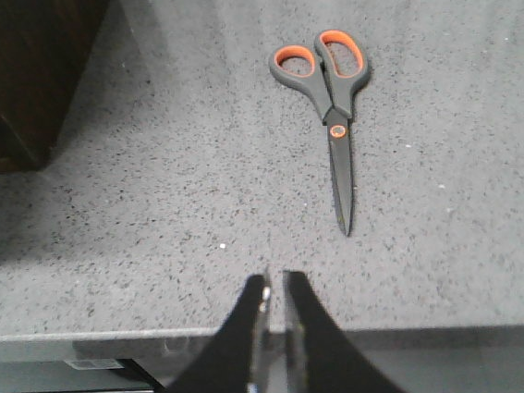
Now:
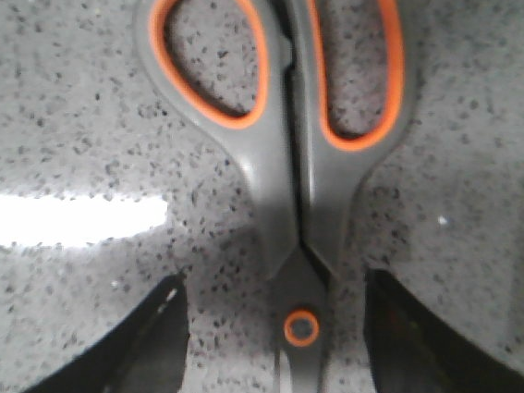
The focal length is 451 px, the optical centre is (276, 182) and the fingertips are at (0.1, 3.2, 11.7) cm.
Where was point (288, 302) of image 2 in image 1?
[331, 123]
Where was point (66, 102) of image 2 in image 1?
[243, 88]
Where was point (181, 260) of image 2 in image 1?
[285, 126]
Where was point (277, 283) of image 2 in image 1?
[325, 118]
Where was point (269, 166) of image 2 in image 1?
[317, 86]
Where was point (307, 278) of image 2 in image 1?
[338, 114]
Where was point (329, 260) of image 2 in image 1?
[346, 111]
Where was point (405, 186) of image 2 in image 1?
[374, 96]
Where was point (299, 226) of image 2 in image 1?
[332, 103]
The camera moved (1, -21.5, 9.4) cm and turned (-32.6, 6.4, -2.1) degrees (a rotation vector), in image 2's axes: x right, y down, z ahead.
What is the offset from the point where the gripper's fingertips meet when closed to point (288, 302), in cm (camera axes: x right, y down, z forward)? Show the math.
Match in image 1: (331, 123)
Lens distortion: small
Corrected for the turn = (331, 123) rotated by (32.6, -6.4, 2.1) degrees = (296, -193)
Disparity in y = -193 - 302 = -495 px
Pixels from centre = -193 - 182 = -375 px
Depth = (focal length × move down - pixels from centre × move ahead) / disparity = (451 × (-21.5) - (-375) × 9.4) / (-495) = (-9696.5 - (-3525)) / (-495) = -6171.5 / (-495) = 12.5 cm
Right of the camera = (x - centre x) × depth / focal length = (288 - 276) × 12.5 / 451 = 0.3 cm
Down from the camera = (y - centre y) × depth / focal length = (302 - 182) × 12.5 / 451 = 3.3 cm
From the fingertips = (right, down, depth) - fingertips = (0.3, 3.3, 12.5) - (0.1, 3.2, 11.7) = (0.2, 0.1, 0.8) cm
Between the fingers? maybe
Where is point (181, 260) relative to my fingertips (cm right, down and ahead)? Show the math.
Match in image 1: (285, 126)
Lens distortion: small
Corrected for the turn = (285, 126) rotated by (32.6, -6.4, 2.1) degrees = (237, -194)
Disparity in y = -194 - 260 = -454 px
Pixels from centre = -194 - 182 = -376 px
Depth = (focal length × move down - pixels from centre × move ahead) / disparity = (451 × (-21.5) - (-376) × 9.4) / (-454) = (-9696.5 - (-3534.4)) / (-454) = -6162.1 / (-454) = 13.6 cm
Right of the camera = (x - centre x) × depth / focal length = (181 - 276) × 13.6 / 451 = -2.9 cm
Down from the camera = (y - centre y) × depth / focal length = (260 - 182) × 13.6 / 451 = 2.4 cm
From the fingertips = (right, down, depth) - fingertips = (-2.9, 2.4, 13.6) - (0.1, 3.2, 11.7) = (-3.0, -0.8, 1.9) cm
Between the fingers? no
